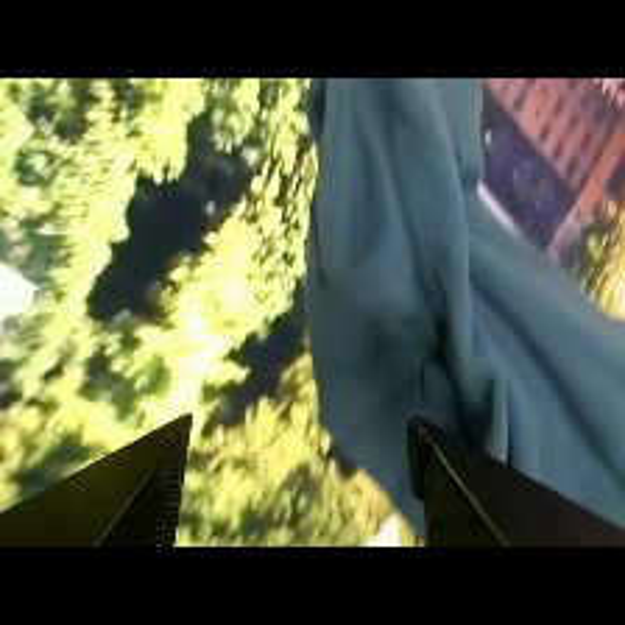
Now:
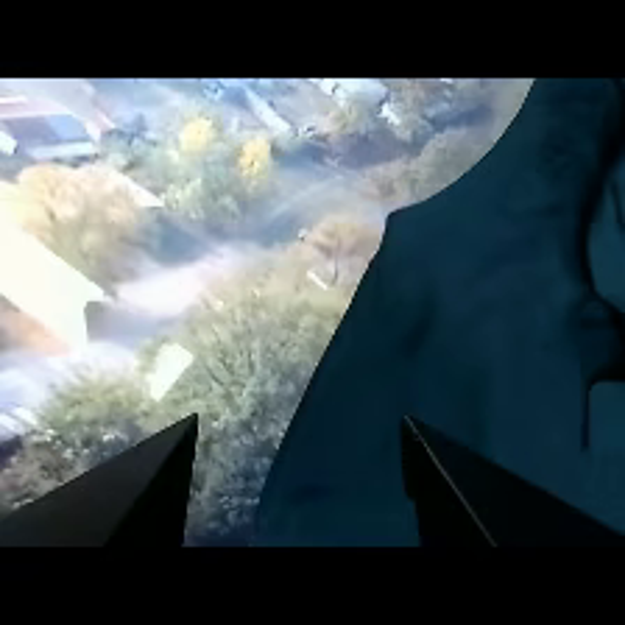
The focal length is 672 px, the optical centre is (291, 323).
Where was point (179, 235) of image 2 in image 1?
out of view
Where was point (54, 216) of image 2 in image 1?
out of view
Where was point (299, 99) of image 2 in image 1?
out of view
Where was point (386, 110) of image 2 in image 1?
out of view
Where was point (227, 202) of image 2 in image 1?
out of view
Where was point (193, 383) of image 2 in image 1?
out of view
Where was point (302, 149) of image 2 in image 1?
out of view
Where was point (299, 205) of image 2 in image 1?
out of view
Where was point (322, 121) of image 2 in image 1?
out of view
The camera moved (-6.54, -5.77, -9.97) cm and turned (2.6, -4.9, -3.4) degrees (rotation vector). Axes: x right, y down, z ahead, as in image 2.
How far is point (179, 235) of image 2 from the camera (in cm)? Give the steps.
In image 1: out of view, so can't triangulate
Estimated depth ≈ 34.5 cm
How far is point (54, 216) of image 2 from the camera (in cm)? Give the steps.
In image 1: out of view, so can't triangulate
Estimated depth ≈ 33.1 cm
